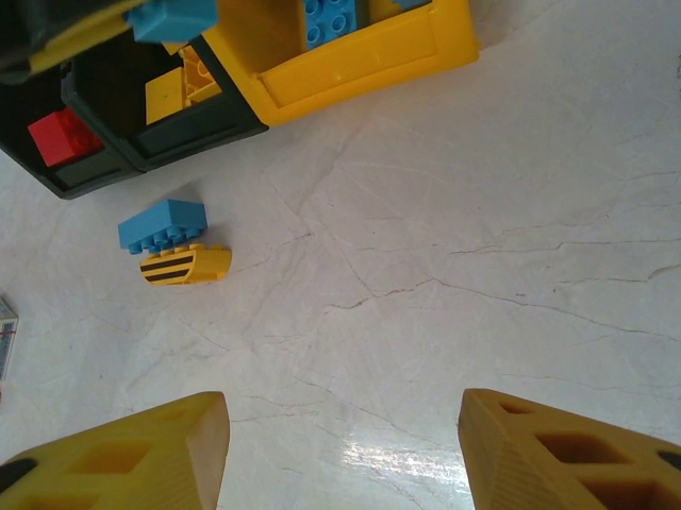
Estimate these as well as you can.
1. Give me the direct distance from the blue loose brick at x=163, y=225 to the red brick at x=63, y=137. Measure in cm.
About 10.8 centimetres
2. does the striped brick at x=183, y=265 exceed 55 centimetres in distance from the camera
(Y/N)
N
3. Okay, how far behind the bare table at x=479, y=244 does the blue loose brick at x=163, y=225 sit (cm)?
About 8.4 centimetres
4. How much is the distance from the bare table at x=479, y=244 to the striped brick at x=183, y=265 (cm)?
About 18.5 centimetres
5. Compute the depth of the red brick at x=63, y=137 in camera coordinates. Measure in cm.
About 30.5 centimetres
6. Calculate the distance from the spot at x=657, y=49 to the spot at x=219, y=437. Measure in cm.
About 21.1 centimetres
